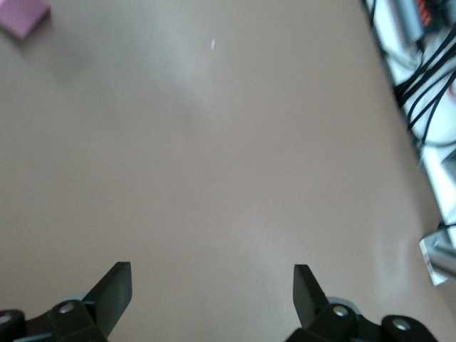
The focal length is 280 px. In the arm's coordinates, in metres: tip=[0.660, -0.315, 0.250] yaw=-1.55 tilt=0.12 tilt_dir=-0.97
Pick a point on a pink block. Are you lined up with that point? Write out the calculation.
Pink block: pixel (19, 14)
Spot straight below the gripper: (207, 211)
Error right in the image ≈ -0.240 m
Error up in the image ≈ 0.274 m
Image right, in the arm's axes = (cos(yaw), sin(yaw)) = (cos(-1.55), sin(-1.55)) = (0.021, -1.000)
Image up, in the arm's axes = (-sin(yaw), cos(yaw)) = (1.000, 0.021)
Move = error right × image right + error up × image up = -0.240 × (0.021, -1.000) + 0.274 × (1.000, 0.021) = (0.269, 0.246) m
Goal = tip + move = (0.660, -0.315) + (0.269, 0.246) = (0.929, -0.069) m
Length of the move = √(0.269² + 0.246²) = 0.365 m
Lined up (within 0.02 m)? 0.365 ≥ 0.02, so no
